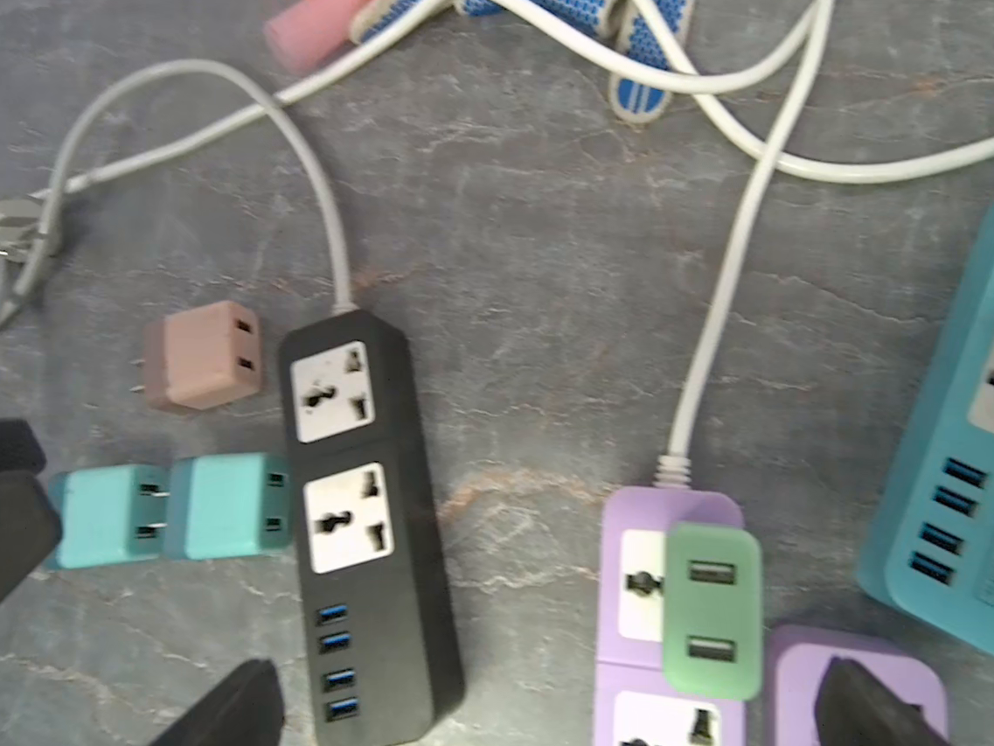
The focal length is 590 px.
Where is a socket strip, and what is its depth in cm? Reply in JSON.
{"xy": [383, 655], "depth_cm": 22.0}
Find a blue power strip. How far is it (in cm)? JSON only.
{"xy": [983, 520], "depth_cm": 18.9}
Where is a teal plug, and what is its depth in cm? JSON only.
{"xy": [232, 491], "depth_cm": 25.4}
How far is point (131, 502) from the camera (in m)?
0.267
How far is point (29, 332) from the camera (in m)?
0.335
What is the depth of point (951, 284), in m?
0.237
